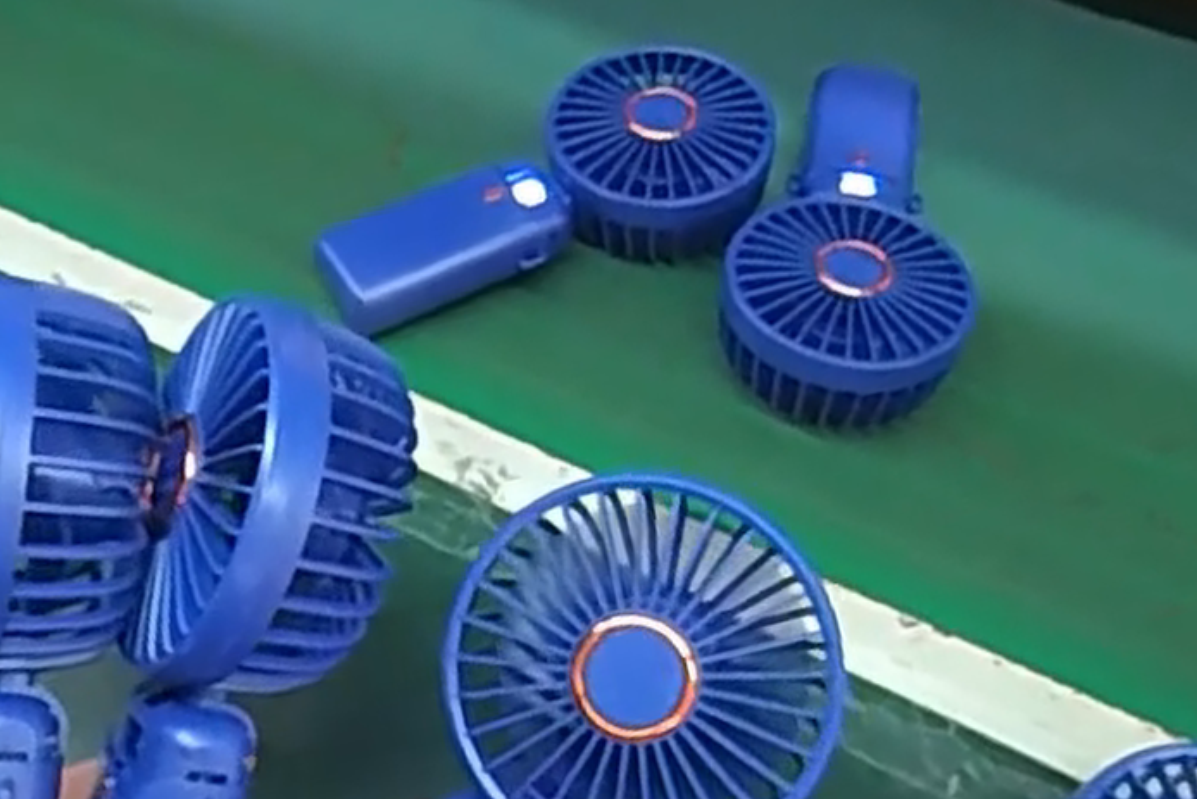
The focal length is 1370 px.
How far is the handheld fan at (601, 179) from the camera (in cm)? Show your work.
Edges: (318, 239), (774, 124)
Actual span: about 18.2 cm
Span in the image = sqrt((774 - 318)^2 + (239 - 124)^2) = 470 px
Distance from the camera = focal length * actual span / span in the image = 1370 * 18.2 / 470 = 53.1 cm
